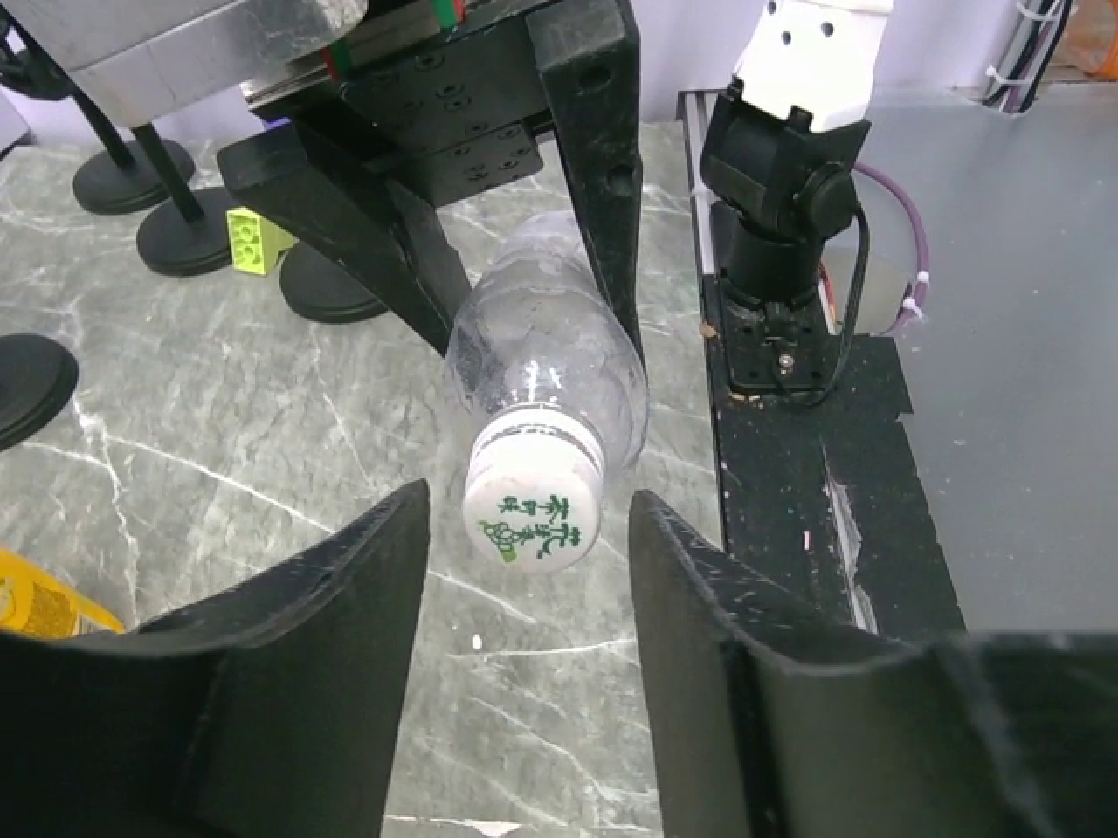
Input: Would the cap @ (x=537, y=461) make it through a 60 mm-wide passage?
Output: yes
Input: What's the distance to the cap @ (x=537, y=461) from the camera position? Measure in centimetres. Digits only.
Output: 13.9
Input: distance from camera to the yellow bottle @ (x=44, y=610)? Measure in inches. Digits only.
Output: 12.5
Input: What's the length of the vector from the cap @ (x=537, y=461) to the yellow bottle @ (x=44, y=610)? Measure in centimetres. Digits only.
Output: 30.7
